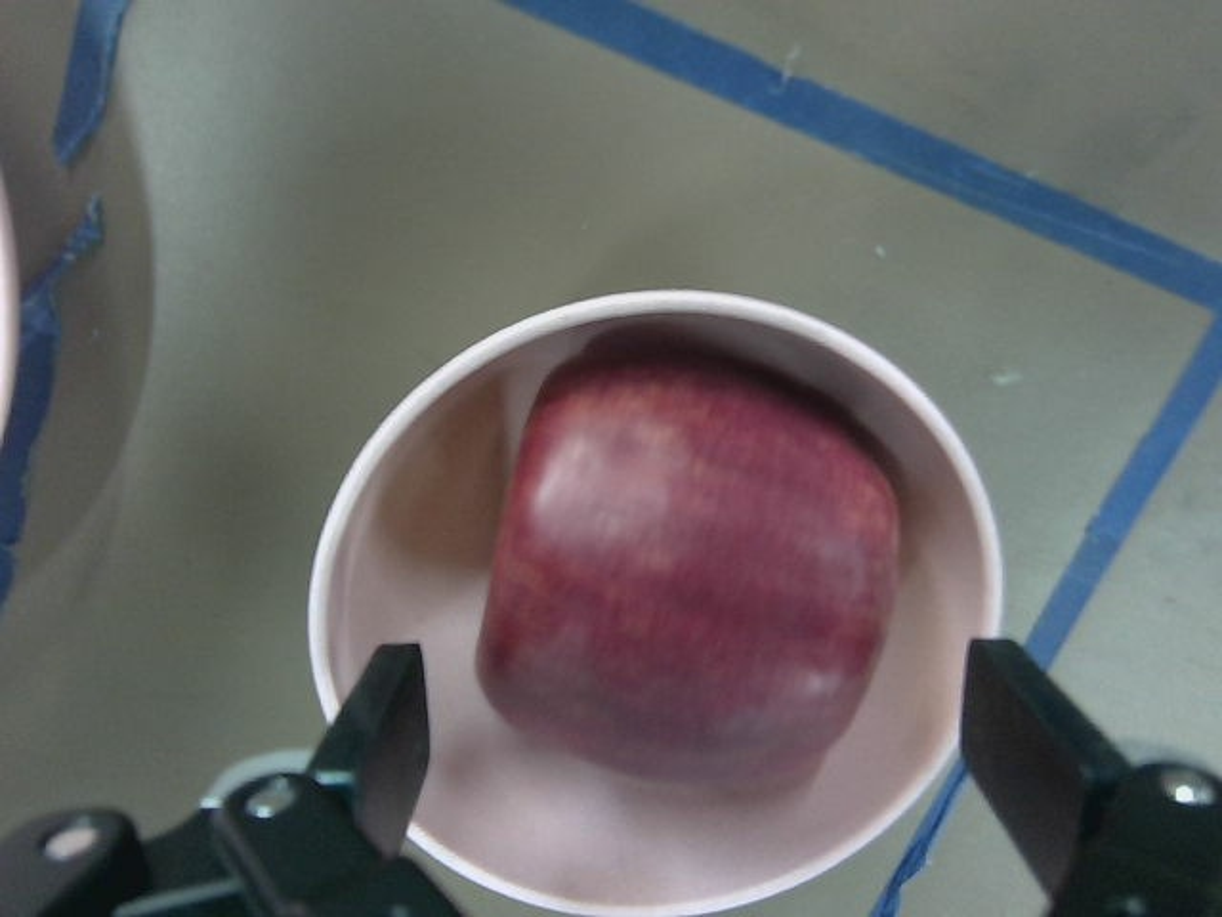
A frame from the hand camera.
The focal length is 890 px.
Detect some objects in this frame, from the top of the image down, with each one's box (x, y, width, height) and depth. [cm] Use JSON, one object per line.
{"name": "blue tape", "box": [53, 0, 77, 166], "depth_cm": 17.3}
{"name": "blue tape", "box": [504, 0, 718, 311], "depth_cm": 17.7}
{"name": "blue tape", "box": [0, 197, 103, 405], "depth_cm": 18.5}
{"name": "pink bowl", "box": [309, 290, 693, 625], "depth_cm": 16.8}
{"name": "blue tape", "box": [871, 319, 351, 598], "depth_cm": 21.7}
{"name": "red apple", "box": [477, 353, 422, 432], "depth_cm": 13.8}

